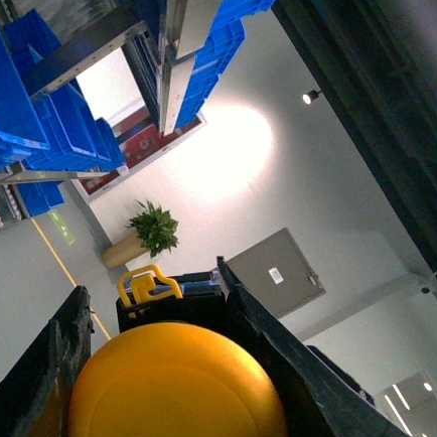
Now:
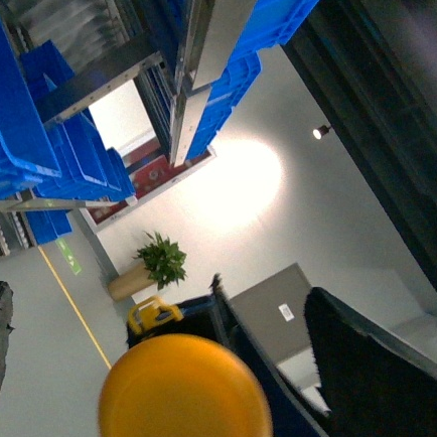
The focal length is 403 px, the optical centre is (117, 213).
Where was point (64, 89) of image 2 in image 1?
[50, 60]
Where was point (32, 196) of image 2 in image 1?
[22, 169]
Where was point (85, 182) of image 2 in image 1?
[74, 154]
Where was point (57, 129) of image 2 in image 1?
[44, 101]
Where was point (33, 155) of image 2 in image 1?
[21, 129]
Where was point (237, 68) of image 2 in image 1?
[221, 36]
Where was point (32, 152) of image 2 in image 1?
[20, 126]
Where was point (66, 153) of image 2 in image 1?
[54, 125]
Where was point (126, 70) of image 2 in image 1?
[110, 41]
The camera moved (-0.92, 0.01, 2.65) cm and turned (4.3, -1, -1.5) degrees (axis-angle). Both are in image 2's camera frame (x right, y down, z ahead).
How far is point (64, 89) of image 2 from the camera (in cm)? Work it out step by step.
Same point in image 1: (50, 60)
Lens distortion: small
Corrected for the turn = (50, 60) rotated by (-4.3, 1, 1.5) degrees = (62, 93)
Disparity in y = 93 − 89 = 4 px, too small to triangulate
Depth by eye ≈ 90.6 cm
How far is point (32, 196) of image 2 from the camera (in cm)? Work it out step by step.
Same point in image 1: (22, 169)
Lens distortion: small
Corrected for the turn = (22, 169) rotated by (-4.3, 1, 1.5) degrees = (31, 197)
Disparity in x = 31 − 32 = -1 px, too small to triangulate
Depth by eye ≈ 100.5 cm
